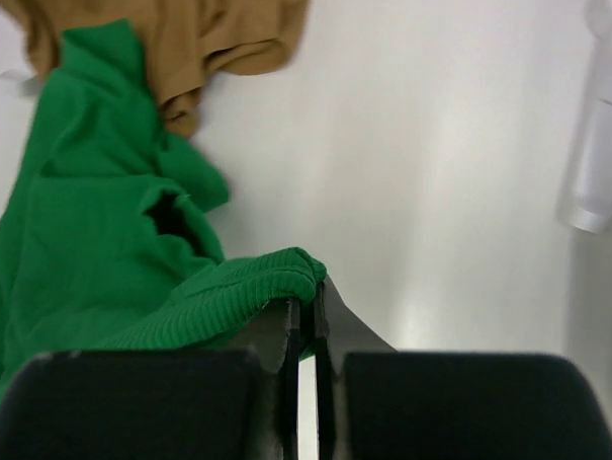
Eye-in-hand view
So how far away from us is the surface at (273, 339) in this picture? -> approx. 8.5 cm
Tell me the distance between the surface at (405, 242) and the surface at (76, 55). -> approx. 31.3 cm
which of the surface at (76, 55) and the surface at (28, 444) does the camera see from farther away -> the surface at (76, 55)
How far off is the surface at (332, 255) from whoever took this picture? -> approx. 32.6 cm
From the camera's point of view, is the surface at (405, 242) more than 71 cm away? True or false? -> false
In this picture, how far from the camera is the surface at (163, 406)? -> approx. 3.2 cm
